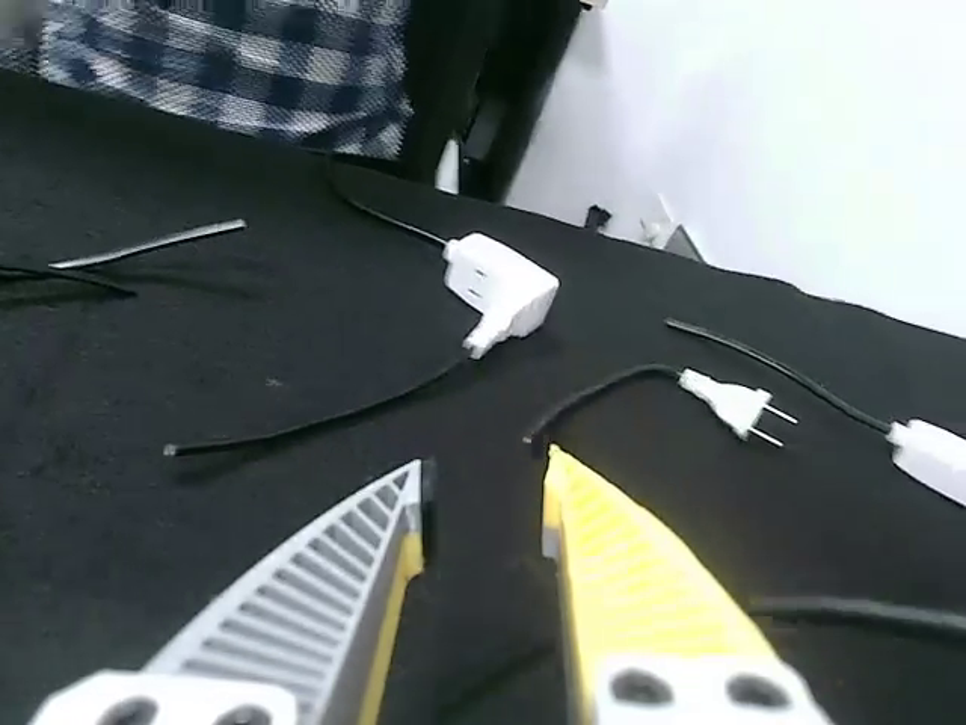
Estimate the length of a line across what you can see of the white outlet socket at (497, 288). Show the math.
Real span ≈ 4.4 cm
Edges: (461, 299), (551, 273)
Span in the image = √((551 - 461)² + (299 - 273)²) = 94 px
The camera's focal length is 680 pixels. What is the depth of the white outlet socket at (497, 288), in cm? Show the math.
Distance from the camera = focal length · real span / span in the image = 680 · 4.4 / 94 = 31.8 cm
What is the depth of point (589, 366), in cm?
32.2
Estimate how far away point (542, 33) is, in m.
1.430
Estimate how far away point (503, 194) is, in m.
1.643
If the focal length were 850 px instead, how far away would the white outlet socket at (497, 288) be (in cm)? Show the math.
Distance from the camera = focal length · real span / span in the image = 850 · 4.4 / 94 = 39.8 cm
